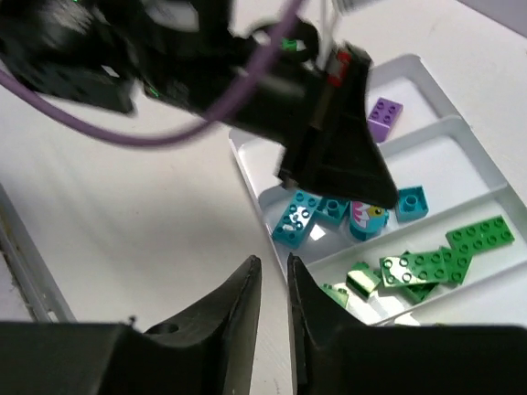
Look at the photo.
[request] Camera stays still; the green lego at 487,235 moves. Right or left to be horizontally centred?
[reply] Left
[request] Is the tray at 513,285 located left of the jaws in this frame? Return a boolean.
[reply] False
